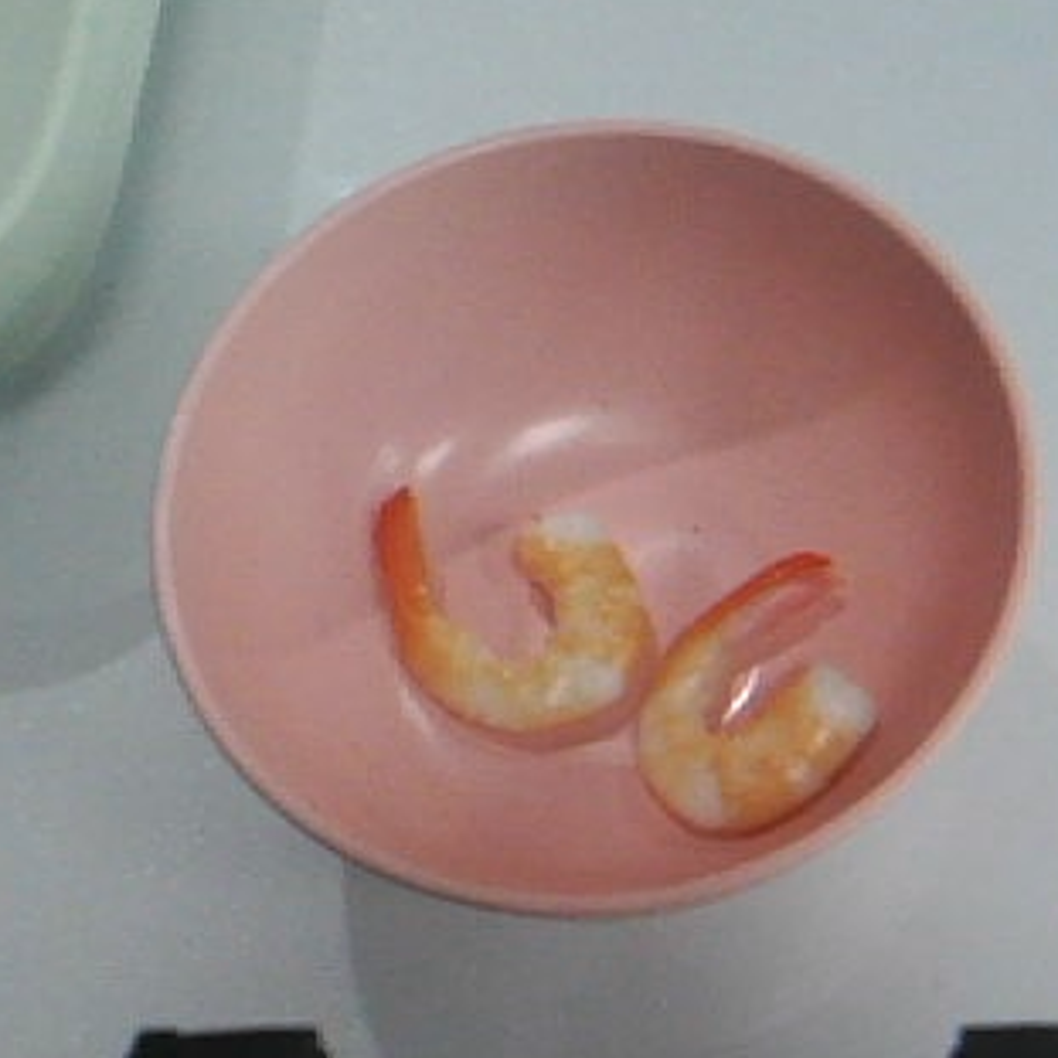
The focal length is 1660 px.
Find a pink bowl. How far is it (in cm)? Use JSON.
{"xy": [661, 331], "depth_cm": 30.8}
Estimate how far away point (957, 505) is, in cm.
27.5
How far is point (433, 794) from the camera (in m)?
0.289
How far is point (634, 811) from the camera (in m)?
0.289
